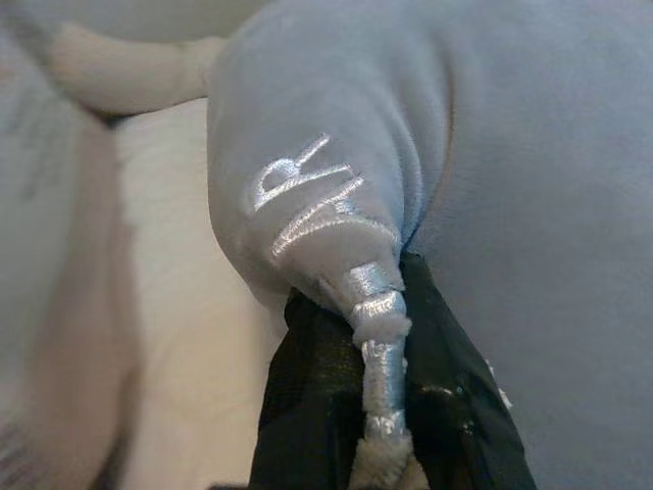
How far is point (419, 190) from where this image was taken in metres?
0.100

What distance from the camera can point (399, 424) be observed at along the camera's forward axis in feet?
0.193

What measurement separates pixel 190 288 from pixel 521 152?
0.416 metres

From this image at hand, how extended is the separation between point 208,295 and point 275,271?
0.399 meters

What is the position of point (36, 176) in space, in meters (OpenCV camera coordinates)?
(-0.364, -0.088, 0.513)

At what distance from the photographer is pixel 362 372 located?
6.0cm

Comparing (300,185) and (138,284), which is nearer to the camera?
(300,185)

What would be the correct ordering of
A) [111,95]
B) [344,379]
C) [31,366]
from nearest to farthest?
[344,379] < [31,366] < [111,95]

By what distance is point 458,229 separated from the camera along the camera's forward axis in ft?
0.345

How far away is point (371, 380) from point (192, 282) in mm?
444

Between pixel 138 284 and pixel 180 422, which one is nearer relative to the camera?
pixel 180 422

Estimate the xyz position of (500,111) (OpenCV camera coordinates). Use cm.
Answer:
(4.6, -3.7, 11.2)

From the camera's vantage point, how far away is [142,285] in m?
0.484

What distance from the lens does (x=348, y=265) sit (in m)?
0.064

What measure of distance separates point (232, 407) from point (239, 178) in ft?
0.964

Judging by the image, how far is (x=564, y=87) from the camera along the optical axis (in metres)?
0.116

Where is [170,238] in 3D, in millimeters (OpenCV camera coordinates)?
(-212, -11, 553)

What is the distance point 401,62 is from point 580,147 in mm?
54

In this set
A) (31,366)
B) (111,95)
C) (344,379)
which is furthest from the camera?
(111,95)

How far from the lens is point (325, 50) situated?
113 mm

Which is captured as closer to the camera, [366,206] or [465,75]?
[366,206]

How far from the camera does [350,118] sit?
0.303 feet

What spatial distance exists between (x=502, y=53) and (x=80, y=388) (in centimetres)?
37.1
